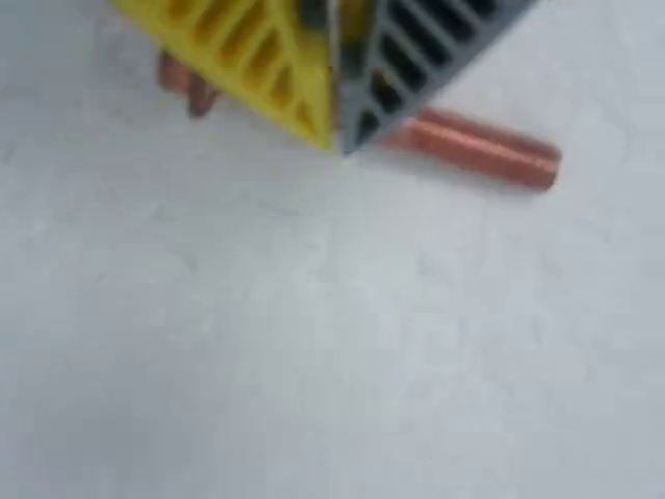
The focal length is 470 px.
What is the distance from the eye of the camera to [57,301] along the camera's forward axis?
0.17 metres

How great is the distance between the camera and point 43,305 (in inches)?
6.57

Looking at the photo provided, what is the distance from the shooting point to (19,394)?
0.549ft

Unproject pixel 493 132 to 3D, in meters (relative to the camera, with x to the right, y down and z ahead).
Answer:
(0.056, -0.041, 0.164)

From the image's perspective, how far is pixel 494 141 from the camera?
16.3 centimetres

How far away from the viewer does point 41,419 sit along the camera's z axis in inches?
6.60

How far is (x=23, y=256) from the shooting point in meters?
0.17

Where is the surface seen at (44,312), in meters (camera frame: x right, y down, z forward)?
(-0.102, 0.022, 0.167)

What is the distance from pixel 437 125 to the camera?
0.16 meters

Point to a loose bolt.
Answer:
(478, 151)

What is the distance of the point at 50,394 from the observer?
16.8 centimetres
